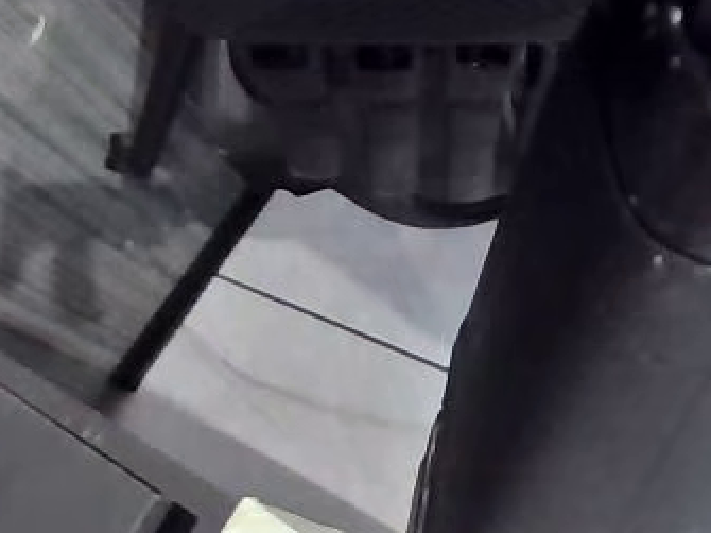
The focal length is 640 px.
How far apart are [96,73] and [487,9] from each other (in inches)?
38.46

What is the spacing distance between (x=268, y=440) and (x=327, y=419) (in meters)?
0.086

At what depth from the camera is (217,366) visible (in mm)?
1043

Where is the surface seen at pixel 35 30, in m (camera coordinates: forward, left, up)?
(0.875, 0.375, 0.285)

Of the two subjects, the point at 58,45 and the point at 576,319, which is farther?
the point at 58,45

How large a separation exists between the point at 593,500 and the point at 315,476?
862 mm

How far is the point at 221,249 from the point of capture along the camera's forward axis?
1162 millimetres

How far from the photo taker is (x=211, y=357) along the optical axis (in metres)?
1.060

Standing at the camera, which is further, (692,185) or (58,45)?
(58,45)

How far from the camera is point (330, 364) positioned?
96.4 centimetres

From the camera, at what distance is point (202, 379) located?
1.045 metres

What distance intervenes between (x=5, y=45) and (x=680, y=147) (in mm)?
946

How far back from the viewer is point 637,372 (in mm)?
52

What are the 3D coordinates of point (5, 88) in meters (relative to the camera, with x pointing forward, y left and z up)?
(0.866, 0.401, 0.211)

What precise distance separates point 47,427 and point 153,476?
9.1 centimetres

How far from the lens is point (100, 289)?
103.3 cm

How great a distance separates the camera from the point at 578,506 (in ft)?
0.203

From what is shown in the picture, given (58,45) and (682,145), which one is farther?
(58,45)

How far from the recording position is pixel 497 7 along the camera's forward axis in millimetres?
60

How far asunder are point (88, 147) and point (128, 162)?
6.2 centimetres

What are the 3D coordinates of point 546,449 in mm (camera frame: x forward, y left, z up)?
(60, -18, -17)
